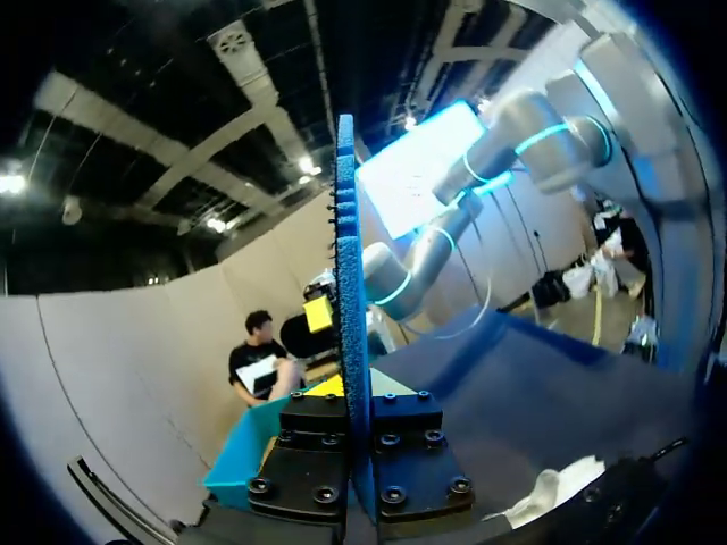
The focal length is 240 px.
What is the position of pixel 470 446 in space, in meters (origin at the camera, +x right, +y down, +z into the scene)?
(0.214, 0.330, 0.349)

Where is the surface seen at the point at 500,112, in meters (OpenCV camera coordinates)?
(0.238, -0.283, 0.287)

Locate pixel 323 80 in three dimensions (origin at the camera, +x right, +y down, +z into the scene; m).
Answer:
(-0.623, -3.242, 2.903)

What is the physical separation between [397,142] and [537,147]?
4.917ft

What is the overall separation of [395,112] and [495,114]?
519.9 cm

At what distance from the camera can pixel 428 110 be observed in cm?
411.0

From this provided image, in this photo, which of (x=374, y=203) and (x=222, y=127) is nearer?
(x=374, y=203)

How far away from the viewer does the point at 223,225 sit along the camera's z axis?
208.97 inches

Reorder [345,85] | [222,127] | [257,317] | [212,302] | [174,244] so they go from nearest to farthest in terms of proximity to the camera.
1. [257,317]
2. [212,302]
3. [222,127]
4. [345,85]
5. [174,244]

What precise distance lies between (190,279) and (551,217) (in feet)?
13.074

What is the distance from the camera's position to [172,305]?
1.857m

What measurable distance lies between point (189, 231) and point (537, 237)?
6583 millimetres

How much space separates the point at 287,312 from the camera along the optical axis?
98.47 inches

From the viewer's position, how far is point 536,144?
26.2cm

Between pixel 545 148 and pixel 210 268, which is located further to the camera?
pixel 210 268

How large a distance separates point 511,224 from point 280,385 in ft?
7.939

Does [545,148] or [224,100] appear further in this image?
[224,100]

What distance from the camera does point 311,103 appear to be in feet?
10.984

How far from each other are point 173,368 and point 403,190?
2503mm

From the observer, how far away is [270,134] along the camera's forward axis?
11.845 ft

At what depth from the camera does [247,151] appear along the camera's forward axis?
145.10 inches

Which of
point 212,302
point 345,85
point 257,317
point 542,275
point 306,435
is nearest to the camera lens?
point 306,435

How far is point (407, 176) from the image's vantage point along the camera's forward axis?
5.302ft
